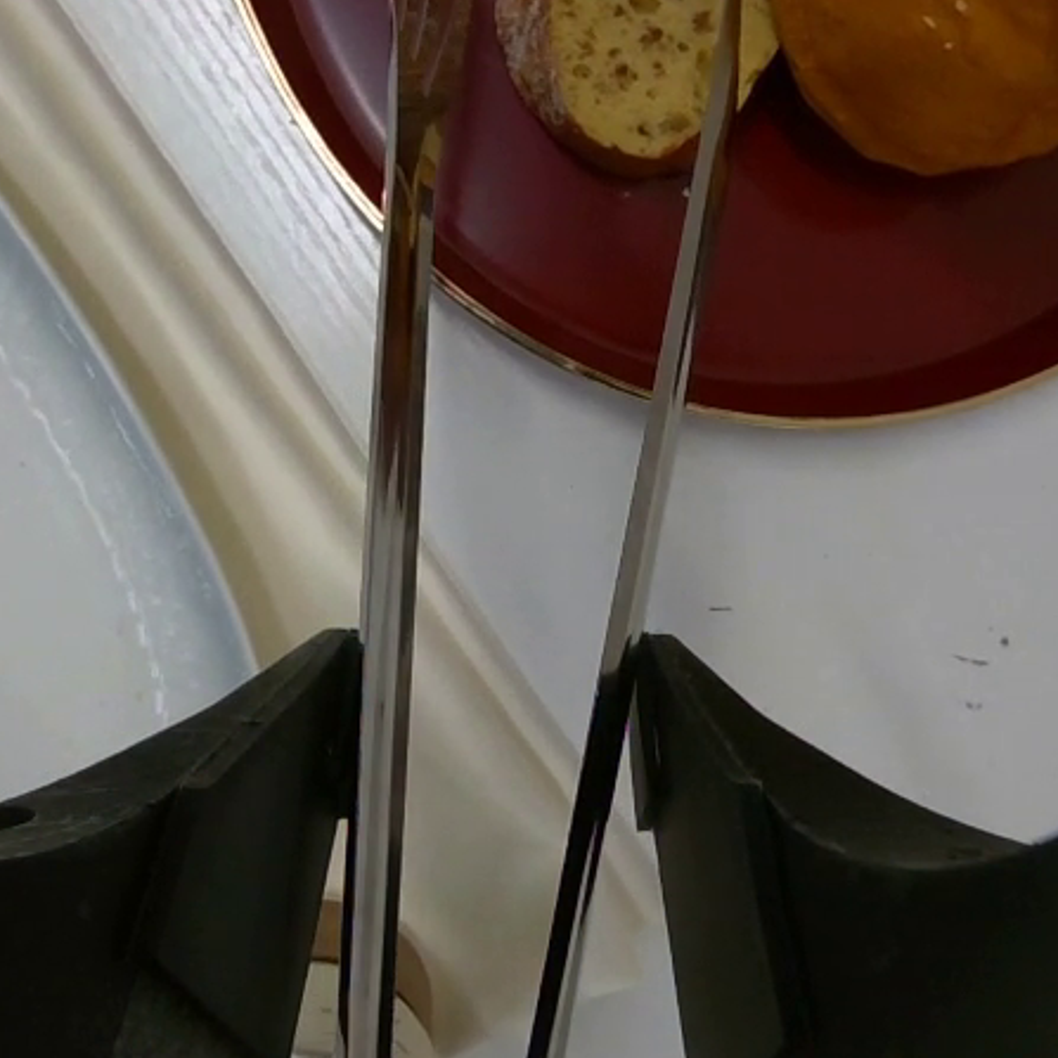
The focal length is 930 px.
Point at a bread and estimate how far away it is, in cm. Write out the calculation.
Location: (609, 50)
Endpoints: (512, 75), (708, 75)
Size in the image = 708 - 512 = 196 px
Actual size ≈ 4.8 cm
Depth = focal length * actual size / size in the image = 930 * 4.8 / 196 = 22.8 cm
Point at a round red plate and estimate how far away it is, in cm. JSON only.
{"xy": [876, 292], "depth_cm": 25.5}
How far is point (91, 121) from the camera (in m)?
0.230
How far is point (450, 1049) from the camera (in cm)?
27.6
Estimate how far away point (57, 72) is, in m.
0.228
